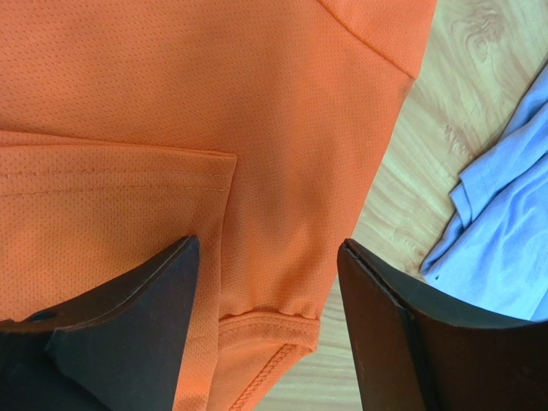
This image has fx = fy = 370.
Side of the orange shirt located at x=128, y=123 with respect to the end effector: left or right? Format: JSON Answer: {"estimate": "left"}
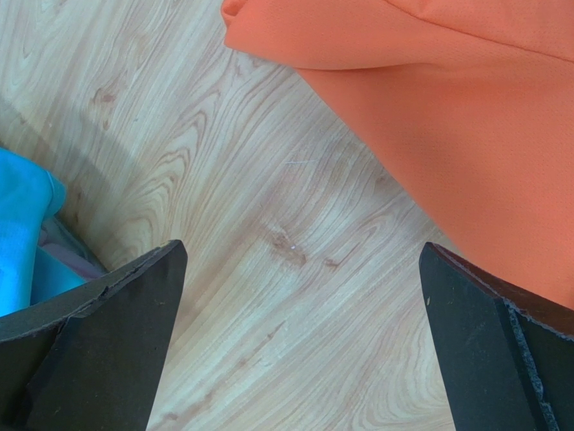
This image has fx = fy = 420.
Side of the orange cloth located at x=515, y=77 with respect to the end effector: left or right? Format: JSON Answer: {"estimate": "right"}
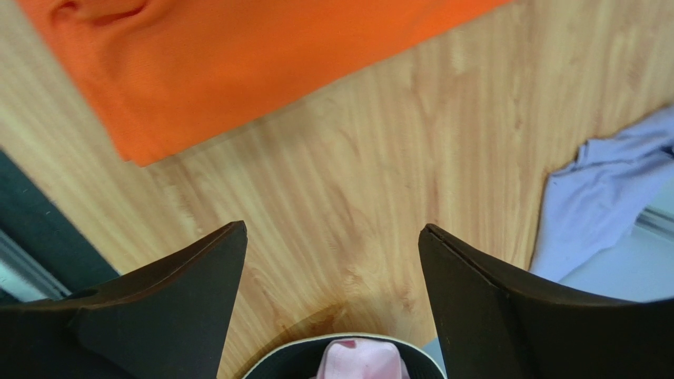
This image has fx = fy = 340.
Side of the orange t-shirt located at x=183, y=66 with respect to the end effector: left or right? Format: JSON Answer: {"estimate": "left"}
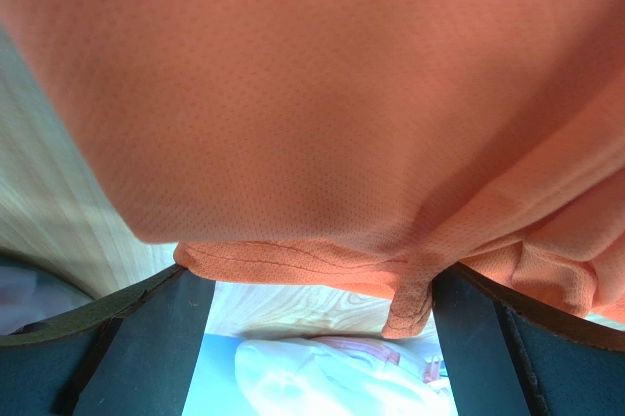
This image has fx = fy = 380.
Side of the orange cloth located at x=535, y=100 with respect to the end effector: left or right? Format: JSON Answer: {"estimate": "right"}
